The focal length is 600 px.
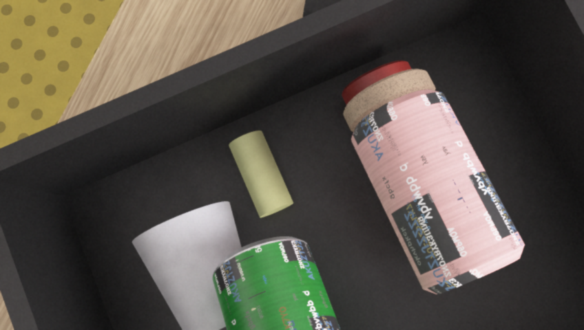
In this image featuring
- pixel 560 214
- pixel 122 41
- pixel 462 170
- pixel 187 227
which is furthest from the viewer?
pixel 122 41

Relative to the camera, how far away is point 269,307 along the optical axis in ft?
1.126

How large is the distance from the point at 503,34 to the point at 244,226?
25.5 centimetres

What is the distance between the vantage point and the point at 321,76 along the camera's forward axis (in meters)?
0.471

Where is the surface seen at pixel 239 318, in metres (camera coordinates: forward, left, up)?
(0.350, 0.031, -0.090)

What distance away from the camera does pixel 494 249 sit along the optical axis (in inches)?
13.14

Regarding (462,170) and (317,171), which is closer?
(462,170)

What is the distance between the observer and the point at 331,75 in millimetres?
479

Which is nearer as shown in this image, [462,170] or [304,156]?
[462,170]

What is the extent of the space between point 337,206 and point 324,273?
5.4 centimetres

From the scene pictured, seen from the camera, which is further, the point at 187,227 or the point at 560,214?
the point at 560,214

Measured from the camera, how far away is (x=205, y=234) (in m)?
0.406

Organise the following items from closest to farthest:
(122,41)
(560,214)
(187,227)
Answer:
(187,227)
(560,214)
(122,41)

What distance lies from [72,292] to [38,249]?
0.144 feet

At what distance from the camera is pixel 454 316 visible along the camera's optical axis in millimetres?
458

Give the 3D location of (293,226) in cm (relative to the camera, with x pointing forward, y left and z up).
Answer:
(47.3, -0.1, -4.9)

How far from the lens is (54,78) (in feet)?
4.192

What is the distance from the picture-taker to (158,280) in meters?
0.412

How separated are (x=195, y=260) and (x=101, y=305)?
113 mm

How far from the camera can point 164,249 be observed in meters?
0.402

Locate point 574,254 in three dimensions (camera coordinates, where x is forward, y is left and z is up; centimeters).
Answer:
(46.1, -21.9, -7.0)

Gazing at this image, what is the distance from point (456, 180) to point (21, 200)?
28.6 cm

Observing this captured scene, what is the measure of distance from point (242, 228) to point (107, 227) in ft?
0.356
